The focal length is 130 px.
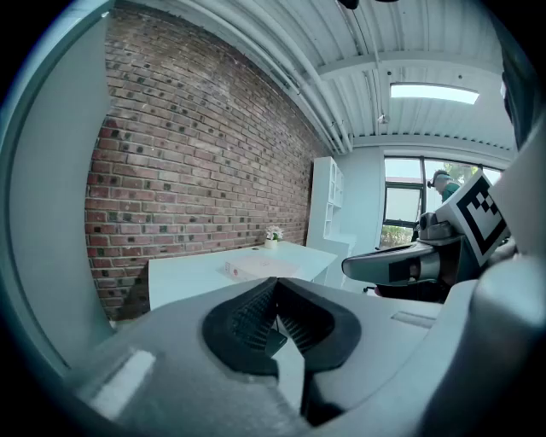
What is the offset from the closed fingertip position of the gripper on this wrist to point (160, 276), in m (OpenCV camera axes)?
(-0.503, 0.207, 0.314)

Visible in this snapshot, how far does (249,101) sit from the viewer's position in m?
0.870

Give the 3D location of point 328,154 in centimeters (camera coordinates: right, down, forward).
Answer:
(112.6, -131.8, 243.8)

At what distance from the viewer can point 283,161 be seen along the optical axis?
131.6 cm

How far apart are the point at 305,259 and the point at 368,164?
103.38 inches

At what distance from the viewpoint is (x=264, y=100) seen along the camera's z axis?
99.4 centimetres

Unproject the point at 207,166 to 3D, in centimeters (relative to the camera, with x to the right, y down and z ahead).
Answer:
(-42.2, -32.2, 73.3)

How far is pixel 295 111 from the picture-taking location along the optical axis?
4.593 ft

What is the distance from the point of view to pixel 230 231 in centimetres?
92.6

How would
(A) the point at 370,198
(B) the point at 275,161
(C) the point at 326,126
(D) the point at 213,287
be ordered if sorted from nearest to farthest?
(D) the point at 213,287, (B) the point at 275,161, (C) the point at 326,126, (A) the point at 370,198

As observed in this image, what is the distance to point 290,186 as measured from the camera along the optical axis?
4.789 feet

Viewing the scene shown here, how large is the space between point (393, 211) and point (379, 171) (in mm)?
914

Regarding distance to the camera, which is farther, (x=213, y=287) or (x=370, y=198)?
(x=370, y=198)

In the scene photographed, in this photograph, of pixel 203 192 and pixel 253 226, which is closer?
pixel 203 192

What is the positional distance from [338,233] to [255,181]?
2009 millimetres

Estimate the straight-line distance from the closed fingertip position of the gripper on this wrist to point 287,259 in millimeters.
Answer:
803

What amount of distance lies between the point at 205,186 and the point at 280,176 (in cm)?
77.9

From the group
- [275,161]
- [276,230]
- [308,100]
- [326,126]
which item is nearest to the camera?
[276,230]

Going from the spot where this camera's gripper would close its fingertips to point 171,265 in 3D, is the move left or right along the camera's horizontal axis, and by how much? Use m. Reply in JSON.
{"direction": "left", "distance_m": 0.528}

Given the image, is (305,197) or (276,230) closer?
(276,230)

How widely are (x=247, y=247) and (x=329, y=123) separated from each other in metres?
2.132

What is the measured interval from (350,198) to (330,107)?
1.760 m

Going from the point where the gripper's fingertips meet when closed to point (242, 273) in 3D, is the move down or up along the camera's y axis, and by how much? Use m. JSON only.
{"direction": "down", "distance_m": 0.195}

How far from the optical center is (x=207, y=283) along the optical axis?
467 millimetres

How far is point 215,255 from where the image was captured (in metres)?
0.776

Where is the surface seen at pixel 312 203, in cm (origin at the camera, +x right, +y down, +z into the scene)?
(53.8, -18.5, 176.3)

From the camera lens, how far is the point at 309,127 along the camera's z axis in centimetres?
171.8
